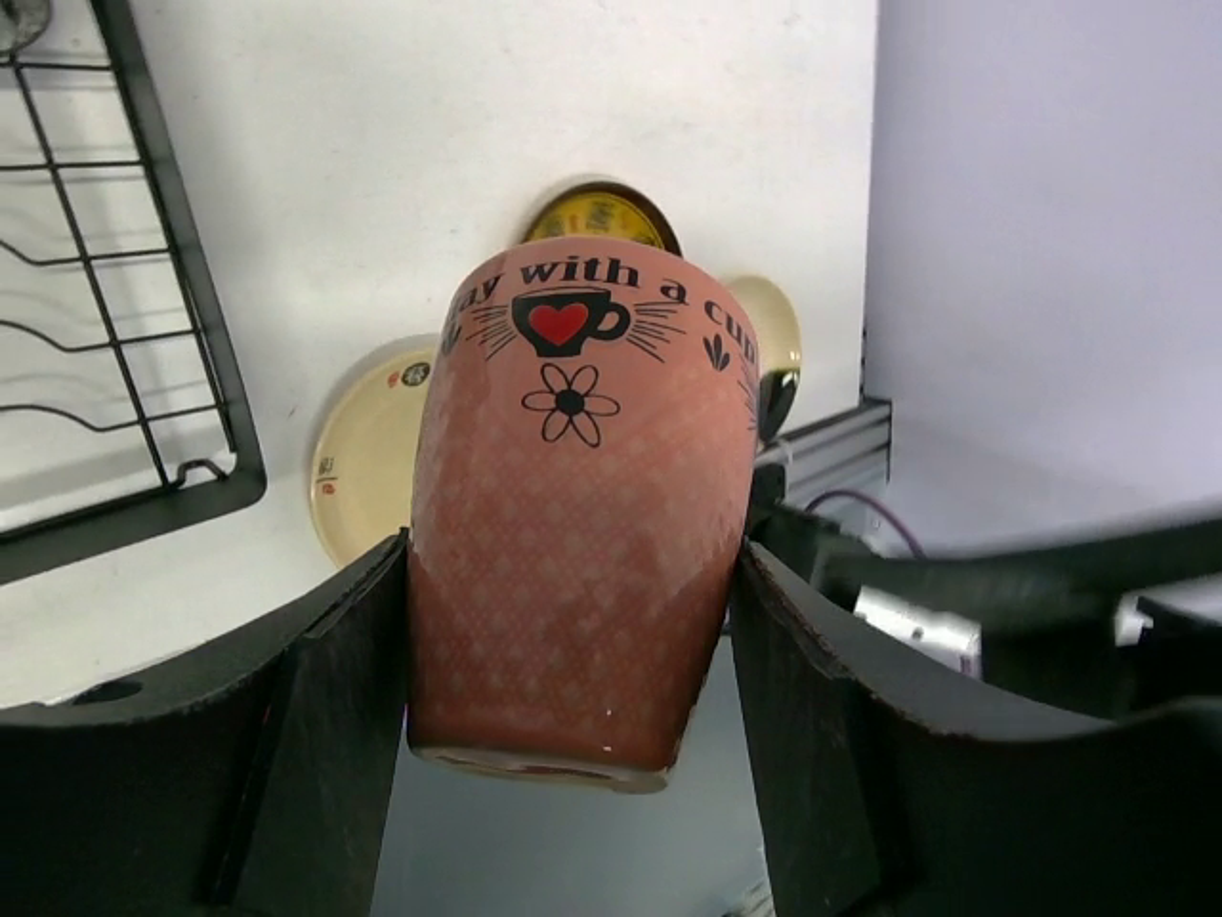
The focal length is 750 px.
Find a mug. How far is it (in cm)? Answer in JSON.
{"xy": [587, 449], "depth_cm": 11.7}
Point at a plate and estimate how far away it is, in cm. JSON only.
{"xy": [363, 469], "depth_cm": 42.1}
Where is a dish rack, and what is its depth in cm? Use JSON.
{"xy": [128, 444], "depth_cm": 34.5}
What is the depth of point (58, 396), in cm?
32.3
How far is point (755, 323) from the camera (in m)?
0.611
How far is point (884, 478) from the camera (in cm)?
81.1
